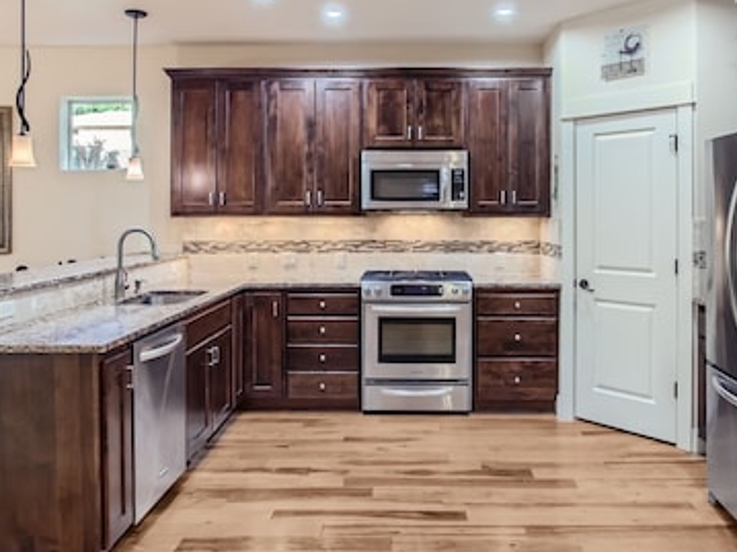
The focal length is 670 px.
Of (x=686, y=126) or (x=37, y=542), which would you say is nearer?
(x=37, y=542)

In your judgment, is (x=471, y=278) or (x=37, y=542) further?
(x=471, y=278)

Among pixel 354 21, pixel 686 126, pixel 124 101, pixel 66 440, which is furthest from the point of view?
pixel 124 101

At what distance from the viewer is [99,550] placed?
9.03ft

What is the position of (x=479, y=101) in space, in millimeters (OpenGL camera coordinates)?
(846, 1328, -4988)

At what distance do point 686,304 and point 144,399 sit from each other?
10.2 ft

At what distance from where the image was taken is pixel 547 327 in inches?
188

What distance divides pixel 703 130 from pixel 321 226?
292 centimetres

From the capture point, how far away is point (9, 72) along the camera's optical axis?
18.4ft

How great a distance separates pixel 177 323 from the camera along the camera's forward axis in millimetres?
3527

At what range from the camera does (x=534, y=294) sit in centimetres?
477

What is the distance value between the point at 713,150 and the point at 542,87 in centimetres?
201

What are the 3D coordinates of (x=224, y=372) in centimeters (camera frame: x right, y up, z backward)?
(-92, -62, -448)

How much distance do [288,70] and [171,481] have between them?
309 cm

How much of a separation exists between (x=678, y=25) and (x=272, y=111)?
9.55 feet

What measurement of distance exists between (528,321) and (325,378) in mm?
1530

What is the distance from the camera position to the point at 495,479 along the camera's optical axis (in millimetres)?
3639

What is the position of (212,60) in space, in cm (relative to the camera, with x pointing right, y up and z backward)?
(-124, 174, -538)

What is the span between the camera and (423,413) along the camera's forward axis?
193 inches

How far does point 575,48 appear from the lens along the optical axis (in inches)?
177

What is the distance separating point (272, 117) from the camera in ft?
16.9

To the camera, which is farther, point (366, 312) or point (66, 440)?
point (366, 312)

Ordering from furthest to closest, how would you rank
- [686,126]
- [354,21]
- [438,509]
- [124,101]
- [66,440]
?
[124,101]
[354,21]
[686,126]
[438,509]
[66,440]
